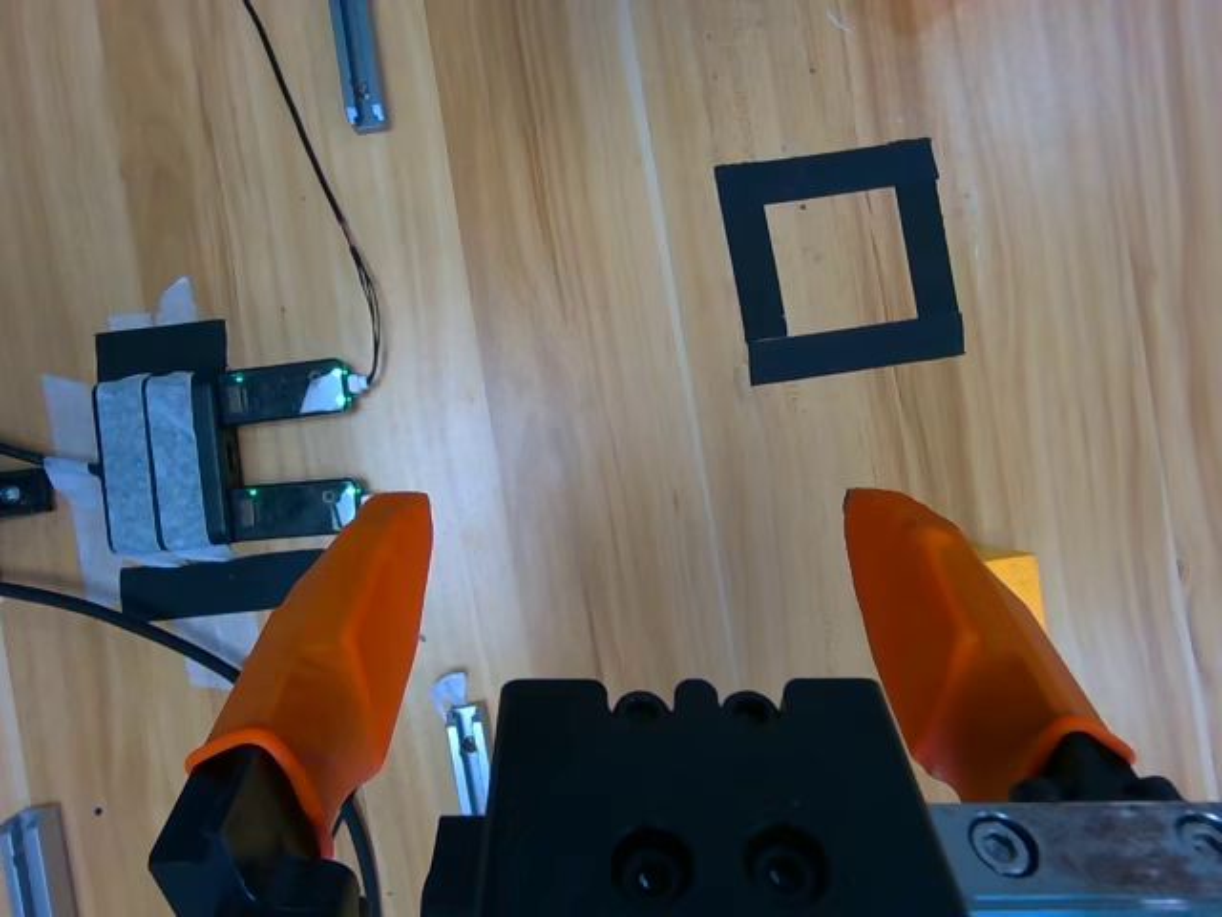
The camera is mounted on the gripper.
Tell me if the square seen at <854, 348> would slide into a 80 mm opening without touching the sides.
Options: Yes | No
No
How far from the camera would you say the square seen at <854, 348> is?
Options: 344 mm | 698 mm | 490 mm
344 mm
